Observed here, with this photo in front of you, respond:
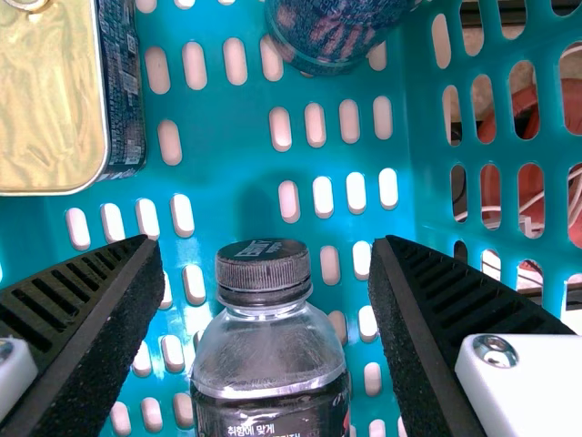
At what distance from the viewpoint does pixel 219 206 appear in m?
0.185

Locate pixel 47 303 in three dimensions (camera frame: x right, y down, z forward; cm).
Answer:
(-5.7, 2.1, 8.2)

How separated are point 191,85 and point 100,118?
59 mm

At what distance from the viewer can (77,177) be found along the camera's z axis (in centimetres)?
12.9

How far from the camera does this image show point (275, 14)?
0.143 meters

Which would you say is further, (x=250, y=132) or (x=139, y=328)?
(x=250, y=132)

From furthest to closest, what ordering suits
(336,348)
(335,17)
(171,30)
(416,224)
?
(416,224)
(171,30)
(336,348)
(335,17)

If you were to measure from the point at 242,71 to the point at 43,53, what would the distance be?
3.28 inches

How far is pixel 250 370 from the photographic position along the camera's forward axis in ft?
0.429

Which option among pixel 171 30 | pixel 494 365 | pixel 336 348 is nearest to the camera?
pixel 494 365

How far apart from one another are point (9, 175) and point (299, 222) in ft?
0.410

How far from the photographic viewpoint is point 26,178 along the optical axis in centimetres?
12.8

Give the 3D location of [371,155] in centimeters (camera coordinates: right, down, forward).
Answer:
(4.2, -3.1, 18.8)

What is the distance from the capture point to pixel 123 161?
0.487ft

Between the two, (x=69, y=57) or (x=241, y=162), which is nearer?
(x=69, y=57)

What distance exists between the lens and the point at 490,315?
0.262 ft

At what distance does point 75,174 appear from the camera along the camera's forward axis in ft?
0.423

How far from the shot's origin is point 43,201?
17.6cm

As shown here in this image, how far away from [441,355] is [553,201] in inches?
3.00

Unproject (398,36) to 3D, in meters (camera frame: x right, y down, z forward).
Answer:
(0.055, -0.089, 0.178)

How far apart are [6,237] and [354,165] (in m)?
0.167

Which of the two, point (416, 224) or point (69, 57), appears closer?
point (69, 57)

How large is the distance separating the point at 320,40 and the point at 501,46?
6.4cm
